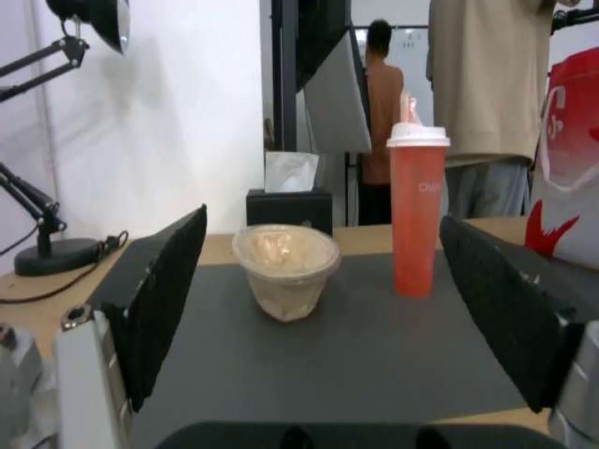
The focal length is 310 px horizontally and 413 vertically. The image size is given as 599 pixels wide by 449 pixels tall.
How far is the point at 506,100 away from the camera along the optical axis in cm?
100.6

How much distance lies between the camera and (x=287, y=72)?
32.04 inches

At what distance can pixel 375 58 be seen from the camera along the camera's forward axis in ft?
7.254

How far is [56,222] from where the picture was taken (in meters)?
0.620

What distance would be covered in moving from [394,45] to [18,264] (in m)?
2.752

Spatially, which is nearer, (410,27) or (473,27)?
(473,27)

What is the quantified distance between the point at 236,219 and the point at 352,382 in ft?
1.919

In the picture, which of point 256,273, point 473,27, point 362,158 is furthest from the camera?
point 362,158

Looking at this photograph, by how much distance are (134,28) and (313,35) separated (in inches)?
18.46

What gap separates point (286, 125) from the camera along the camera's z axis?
0.921m

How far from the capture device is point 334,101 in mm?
1809

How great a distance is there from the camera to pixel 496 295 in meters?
0.102

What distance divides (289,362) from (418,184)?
0.816 ft

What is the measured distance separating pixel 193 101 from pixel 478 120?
930 mm

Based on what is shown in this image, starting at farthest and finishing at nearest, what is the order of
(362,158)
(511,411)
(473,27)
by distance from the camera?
(362,158) → (473,27) → (511,411)

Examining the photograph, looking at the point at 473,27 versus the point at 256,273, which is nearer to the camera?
the point at 256,273

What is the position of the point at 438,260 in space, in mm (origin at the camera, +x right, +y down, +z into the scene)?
(277, 49, 589)

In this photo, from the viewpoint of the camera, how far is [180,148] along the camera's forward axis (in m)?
0.789

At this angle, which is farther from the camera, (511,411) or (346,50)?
(346,50)

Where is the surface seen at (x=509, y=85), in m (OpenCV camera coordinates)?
(0.712, -0.357, 0.999)

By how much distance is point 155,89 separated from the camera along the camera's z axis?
0.767 meters

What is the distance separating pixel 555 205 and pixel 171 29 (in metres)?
0.885

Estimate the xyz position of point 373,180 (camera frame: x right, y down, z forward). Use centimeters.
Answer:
(55.0, -25.4, 218.9)
